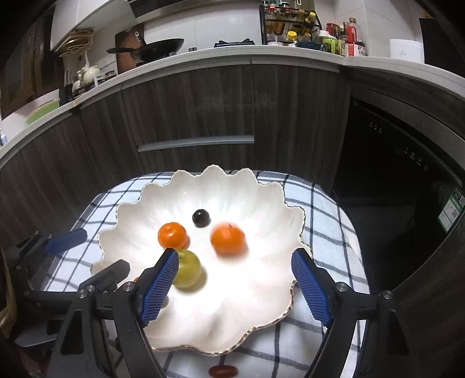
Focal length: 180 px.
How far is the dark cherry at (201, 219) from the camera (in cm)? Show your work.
True span ≈ 2.8 cm
Edge pixels: (197, 210), (205, 226)
Span in the image = √((205 − 197)² + (226 − 210)²) = 18 px
Depth = focal length × true span / span in the image = 180 × 2.8 / 18 = 28.0 cm
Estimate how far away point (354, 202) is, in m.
0.61
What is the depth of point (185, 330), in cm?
15.3
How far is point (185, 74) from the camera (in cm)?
55.6
